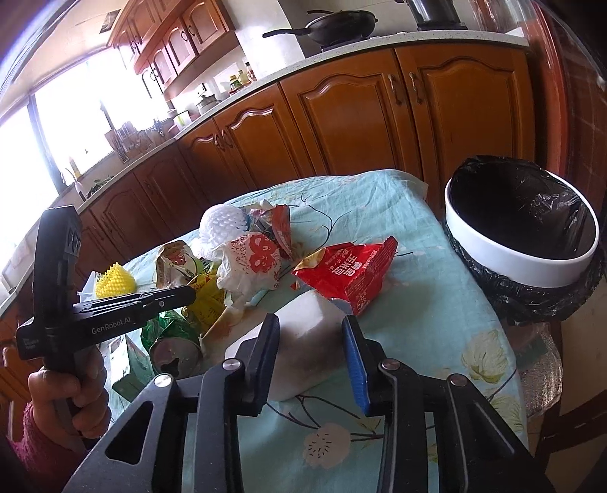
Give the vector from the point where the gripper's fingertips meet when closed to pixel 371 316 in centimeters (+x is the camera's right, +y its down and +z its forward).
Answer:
(4.8, 0.8, 4.6)

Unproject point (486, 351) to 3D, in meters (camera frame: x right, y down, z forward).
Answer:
(0.120, 0.061, 0.114)

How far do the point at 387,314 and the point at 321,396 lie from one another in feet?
0.26

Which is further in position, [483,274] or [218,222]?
[218,222]

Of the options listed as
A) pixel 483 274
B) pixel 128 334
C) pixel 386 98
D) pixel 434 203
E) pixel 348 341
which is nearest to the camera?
pixel 348 341

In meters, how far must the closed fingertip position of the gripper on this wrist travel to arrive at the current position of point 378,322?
0.07

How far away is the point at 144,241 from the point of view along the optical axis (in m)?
1.17

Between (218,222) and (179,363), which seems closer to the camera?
(179,363)

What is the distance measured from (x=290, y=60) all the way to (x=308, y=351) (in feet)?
4.20

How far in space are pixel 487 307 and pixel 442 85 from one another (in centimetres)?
72.1

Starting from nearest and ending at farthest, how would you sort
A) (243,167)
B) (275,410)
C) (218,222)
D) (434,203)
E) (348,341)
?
1. (348,341)
2. (275,410)
3. (218,222)
4. (434,203)
5. (243,167)

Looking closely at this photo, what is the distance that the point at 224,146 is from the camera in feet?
3.55

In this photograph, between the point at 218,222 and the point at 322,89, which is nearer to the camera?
the point at 218,222

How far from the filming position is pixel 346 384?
0.453 feet

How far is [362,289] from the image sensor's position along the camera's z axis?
0.17m

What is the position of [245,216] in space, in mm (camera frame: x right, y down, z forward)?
(-81, -57, 291)

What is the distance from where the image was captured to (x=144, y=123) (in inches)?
50.52

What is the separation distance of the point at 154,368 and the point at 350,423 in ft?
0.55

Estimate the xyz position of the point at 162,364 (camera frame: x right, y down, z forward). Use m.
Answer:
(-0.128, 0.091, 0.161)

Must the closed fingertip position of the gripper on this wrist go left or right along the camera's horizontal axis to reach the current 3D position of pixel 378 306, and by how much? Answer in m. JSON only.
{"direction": "right", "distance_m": 0.055}

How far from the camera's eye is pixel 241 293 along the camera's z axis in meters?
0.22

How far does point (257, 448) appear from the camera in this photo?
11.5 centimetres

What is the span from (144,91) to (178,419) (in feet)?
7.85

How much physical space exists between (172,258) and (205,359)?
0.501 ft

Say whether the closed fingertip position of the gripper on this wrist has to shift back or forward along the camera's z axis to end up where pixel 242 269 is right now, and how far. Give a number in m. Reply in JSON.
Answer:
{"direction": "forward", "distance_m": 0.089}

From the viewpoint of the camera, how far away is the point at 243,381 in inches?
2.88

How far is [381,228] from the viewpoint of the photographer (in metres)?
0.26
